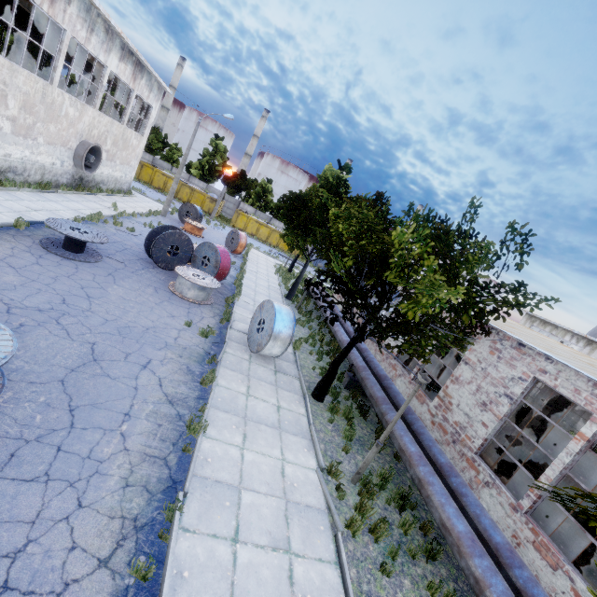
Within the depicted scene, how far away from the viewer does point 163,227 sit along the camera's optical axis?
14.6 m

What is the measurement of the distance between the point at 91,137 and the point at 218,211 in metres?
24.8

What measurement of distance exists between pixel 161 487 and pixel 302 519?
280 centimetres

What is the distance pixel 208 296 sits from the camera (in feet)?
44.3

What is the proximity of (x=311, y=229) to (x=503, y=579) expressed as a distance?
54.4 ft

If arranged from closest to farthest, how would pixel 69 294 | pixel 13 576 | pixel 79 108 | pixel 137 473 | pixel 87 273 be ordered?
pixel 13 576 → pixel 137 473 → pixel 69 294 → pixel 87 273 → pixel 79 108

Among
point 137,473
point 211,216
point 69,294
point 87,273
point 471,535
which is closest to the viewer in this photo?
point 137,473

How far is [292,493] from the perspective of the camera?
6363 mm

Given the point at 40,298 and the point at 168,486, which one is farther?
the point at 40,298

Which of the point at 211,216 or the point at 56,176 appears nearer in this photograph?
the point at 56,176

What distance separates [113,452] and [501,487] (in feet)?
33.1

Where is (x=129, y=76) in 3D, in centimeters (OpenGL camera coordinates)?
(-1186, 1558, -2091)

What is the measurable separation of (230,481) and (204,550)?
1.33 m

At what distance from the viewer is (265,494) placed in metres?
6.03

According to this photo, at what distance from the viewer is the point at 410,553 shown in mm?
6355

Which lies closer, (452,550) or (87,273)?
(452,550)

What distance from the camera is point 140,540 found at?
14.3 ft

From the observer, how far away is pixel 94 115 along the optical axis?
63.1 feet

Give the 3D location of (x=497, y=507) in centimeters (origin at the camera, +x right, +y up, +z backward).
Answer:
(566, -595, -848)

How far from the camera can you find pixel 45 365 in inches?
250

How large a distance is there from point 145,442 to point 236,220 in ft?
135

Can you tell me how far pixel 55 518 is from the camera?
4.13 meters

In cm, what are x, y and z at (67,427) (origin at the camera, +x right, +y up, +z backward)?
(-414, -232, -536)
